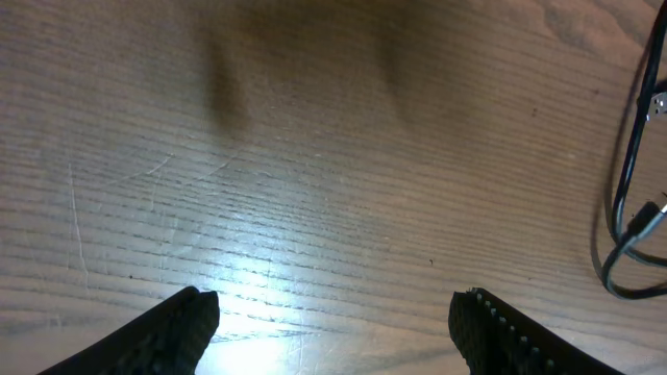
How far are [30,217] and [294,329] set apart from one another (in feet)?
0.434

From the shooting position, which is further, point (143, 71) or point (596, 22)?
point (596, 22)

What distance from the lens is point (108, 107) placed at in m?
0.136

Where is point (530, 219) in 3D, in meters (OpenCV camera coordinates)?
(0.115, 0.018, 0.199)

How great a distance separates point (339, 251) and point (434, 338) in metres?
0.090

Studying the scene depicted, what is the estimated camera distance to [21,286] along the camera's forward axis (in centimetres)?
14.9

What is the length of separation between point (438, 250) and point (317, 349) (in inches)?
3.51

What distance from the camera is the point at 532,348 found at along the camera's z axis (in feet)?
0.214

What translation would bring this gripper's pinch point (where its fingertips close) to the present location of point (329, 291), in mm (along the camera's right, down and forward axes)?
(-2, 22, 88)

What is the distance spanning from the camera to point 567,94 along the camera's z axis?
180 millimetres

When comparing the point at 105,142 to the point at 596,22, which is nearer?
the point at 105,142

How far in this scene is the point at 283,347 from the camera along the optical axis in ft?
0.616

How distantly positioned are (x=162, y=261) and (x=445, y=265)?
150 mm

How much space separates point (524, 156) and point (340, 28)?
121 millimetres

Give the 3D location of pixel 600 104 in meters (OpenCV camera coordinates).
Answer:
(0.147, -0.047, 0.186)

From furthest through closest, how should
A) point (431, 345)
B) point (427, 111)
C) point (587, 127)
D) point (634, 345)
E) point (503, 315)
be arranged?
point (634, 345) → point (431, 345) → point (587, 127) → point (427, 111) → point (503, 315)

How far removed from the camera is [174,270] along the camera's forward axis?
16.2cm

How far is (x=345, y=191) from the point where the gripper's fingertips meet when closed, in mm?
81

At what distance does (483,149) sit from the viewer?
178 millimetres

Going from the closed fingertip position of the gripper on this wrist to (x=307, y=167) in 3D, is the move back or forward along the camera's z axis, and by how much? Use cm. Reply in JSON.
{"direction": "forward", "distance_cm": 6.6}

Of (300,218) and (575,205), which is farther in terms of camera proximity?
(575,205)

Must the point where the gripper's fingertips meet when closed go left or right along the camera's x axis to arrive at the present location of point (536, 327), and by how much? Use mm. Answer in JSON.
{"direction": "right", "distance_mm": 43}

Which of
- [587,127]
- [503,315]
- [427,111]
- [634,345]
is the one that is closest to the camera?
[503,315]

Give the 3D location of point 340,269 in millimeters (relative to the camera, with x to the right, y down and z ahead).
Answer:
(2, 43, 181)

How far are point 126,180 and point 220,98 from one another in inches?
2.14

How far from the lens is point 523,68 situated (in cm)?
17.0

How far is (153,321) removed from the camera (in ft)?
0.236
